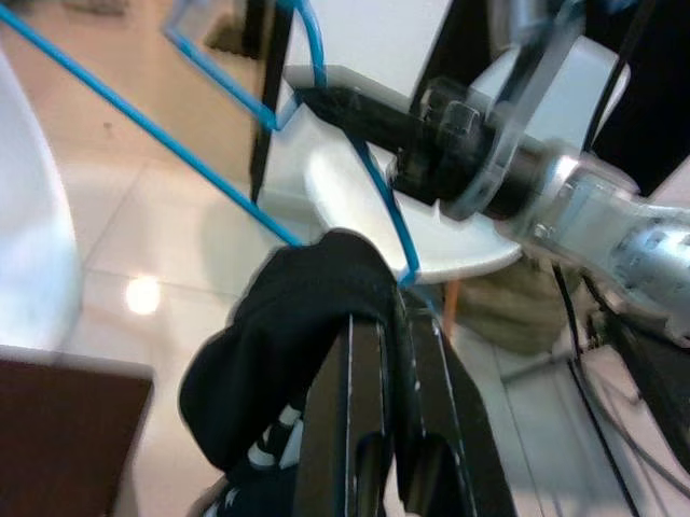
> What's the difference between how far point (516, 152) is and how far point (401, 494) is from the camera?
Something like 155 millimeters.
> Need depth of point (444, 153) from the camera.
It's roughly 224 millimeters from the lens.
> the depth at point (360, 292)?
97 millimeters.
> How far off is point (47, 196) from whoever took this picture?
Around 631 millimeters.
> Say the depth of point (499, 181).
Point (499, 181) sits about 224 millimeters away.
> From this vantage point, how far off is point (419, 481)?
It's about 66 millimeters away.
